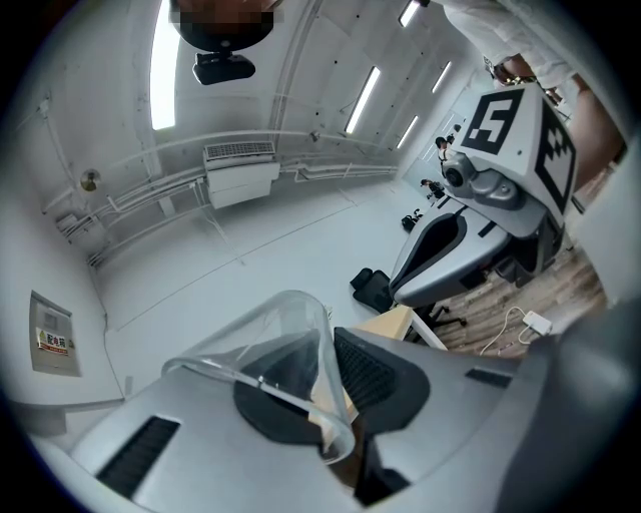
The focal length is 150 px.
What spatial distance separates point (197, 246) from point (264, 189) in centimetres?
122.0

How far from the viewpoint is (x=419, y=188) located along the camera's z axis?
16.924ft

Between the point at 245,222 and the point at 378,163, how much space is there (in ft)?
14.83

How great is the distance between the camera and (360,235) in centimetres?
268.6

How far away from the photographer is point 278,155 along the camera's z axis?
7.062 ft

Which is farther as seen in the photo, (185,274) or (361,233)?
(361,233)

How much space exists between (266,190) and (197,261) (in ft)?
4.49

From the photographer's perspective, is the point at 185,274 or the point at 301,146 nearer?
the point at 185,274

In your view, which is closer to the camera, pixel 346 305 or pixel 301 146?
pixel 346 305

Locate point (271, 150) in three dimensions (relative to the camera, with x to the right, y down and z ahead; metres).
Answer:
(-0.674, -1.376, 1.726)

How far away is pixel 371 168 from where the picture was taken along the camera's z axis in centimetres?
381.6

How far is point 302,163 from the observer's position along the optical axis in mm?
2307

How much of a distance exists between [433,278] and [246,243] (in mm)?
2020

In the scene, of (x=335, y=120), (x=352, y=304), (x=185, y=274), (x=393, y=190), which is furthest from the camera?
(x=393, y=190)

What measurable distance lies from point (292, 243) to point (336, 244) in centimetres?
68.6

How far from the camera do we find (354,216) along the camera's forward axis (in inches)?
116.65

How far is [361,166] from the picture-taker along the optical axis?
132.10 inches

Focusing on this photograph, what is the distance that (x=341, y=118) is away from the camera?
260.9cm

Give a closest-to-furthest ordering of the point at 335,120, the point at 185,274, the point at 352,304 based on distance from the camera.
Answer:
the point at 185,274, the point at 352,304, the point at 335,120

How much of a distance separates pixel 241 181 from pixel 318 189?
68.49 inches

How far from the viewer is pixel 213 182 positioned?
144.9cm

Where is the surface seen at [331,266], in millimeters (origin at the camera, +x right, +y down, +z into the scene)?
(118, 168, 2101)

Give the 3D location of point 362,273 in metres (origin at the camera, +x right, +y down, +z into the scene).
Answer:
(0.541, 0.261, 2.021)
